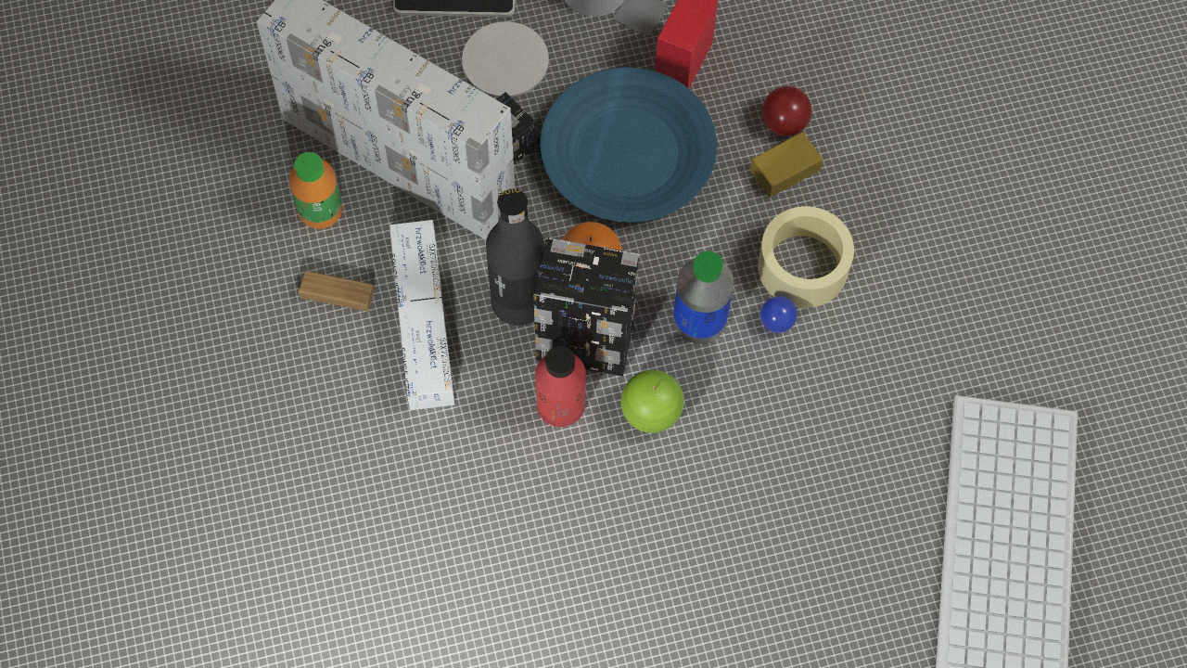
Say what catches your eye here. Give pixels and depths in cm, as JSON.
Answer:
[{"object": "ball", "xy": [786, 110], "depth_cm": 210.3}, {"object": "box", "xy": [686, 39], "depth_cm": 209.5}]

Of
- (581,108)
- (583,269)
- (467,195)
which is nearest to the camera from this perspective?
(583,269)

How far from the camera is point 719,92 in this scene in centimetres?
217.3

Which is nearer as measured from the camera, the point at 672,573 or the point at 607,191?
the point at 672,573

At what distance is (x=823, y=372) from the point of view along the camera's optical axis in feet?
6.673

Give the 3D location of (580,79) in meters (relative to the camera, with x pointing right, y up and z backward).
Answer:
(-0.014, 0.290, -2.149)

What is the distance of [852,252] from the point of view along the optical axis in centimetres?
203.8

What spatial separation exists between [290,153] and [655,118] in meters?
0.415

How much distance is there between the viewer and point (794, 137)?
2.118 metres

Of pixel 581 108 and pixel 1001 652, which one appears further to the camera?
pixel 581 108

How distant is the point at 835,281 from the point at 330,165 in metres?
0.559

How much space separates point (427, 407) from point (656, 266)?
29.8 centimetres

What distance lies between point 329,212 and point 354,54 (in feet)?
0.665

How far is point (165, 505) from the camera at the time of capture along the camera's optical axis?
1966 millimetres

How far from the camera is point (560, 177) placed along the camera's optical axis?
2.104 meters

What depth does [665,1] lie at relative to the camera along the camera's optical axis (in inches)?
87.47

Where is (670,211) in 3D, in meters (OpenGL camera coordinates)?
(0.085, 0.134, -2.082)

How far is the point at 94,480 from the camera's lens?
197.6 cm
